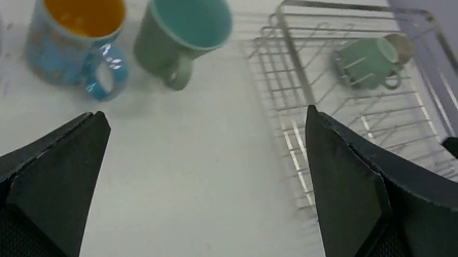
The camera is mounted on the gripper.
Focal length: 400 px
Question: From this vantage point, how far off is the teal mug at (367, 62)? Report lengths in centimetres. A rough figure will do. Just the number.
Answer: 67

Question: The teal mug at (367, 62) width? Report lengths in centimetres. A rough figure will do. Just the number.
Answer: 10

